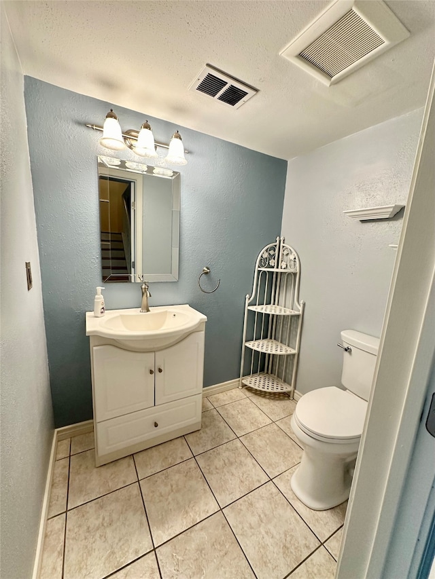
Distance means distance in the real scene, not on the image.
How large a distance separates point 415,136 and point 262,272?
4.30ft

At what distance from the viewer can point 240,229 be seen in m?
1.98

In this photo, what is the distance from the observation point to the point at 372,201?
1.53 metres

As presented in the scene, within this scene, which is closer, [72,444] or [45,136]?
[45,136]

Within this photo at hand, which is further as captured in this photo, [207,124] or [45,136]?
[207,124]

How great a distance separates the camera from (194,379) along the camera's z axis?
1594 millimetres

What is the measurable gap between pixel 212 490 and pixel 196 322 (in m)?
0.91

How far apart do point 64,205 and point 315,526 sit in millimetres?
2144

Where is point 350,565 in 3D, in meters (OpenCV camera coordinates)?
(0.29, 0.59, 0.51)

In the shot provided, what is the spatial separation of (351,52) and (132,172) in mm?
1257

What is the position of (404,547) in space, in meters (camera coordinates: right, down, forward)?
(0.33, 0.46, 0.42)

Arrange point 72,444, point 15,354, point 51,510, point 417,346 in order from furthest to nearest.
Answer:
1. point 72,444
2. point 51,510
3. point 15,354
4. point 417,346

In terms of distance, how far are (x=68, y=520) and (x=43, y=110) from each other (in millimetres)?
2064

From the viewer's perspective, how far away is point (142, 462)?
1.43m

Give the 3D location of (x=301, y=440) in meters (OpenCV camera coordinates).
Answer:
(0.43, 0.77, 1.21)

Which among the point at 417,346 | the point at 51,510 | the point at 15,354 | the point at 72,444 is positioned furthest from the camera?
the point at 72,444

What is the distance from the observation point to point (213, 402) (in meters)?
2.02

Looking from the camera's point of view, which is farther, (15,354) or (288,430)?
(288,430)

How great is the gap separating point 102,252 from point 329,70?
1.53 m

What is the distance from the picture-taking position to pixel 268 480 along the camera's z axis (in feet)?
4.44

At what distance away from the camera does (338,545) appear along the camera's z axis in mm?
1073

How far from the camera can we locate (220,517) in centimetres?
116

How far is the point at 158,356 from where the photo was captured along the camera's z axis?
142cm
